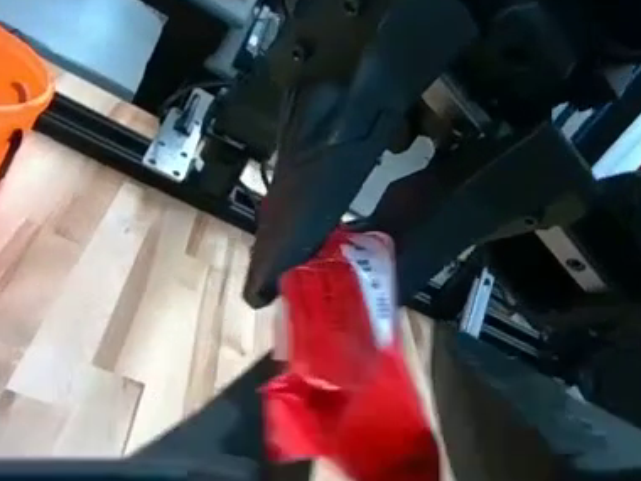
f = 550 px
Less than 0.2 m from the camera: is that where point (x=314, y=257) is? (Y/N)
Y
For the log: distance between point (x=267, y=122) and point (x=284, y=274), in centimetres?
52.5 cm
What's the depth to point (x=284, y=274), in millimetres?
107 mm
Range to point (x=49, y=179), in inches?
21.9 in
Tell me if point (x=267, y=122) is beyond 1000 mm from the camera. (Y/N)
N
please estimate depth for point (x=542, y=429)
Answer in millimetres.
63 mm
